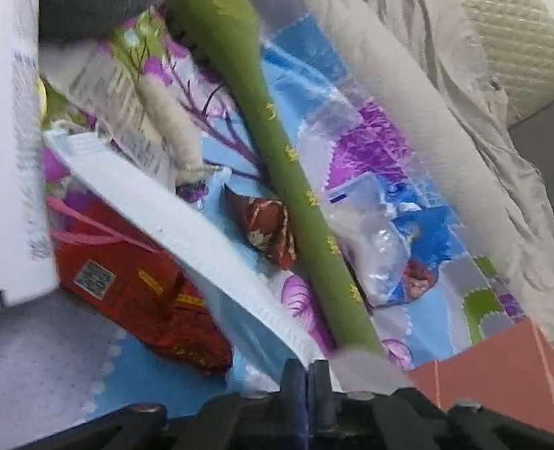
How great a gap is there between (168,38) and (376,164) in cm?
25.8

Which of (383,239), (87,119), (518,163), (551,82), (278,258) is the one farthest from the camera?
(551,82)

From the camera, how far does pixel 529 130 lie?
6.507ft

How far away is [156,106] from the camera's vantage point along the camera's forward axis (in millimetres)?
301

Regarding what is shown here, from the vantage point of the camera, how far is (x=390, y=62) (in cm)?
56.9

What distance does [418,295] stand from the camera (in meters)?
0.486

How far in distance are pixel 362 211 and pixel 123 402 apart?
10.34 inches

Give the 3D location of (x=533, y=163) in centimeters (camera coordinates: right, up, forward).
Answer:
(118.9, 30.4, 208.3)

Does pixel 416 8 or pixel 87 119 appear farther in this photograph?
pixel 416 8

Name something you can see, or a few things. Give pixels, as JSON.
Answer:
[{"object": "mask", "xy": [183, 232]}]

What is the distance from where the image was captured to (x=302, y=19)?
0.505 m

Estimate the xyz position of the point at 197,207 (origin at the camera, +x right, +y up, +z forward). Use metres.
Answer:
(-0.053, 0.012, 0.324)

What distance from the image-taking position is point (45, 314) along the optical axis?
193 millimetres

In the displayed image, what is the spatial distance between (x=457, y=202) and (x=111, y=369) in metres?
0.508

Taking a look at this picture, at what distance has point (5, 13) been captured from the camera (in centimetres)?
14.6

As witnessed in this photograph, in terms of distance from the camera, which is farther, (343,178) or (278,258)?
(343,178)

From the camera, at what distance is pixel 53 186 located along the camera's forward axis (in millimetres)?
222

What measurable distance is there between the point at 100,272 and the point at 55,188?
47 millimetres
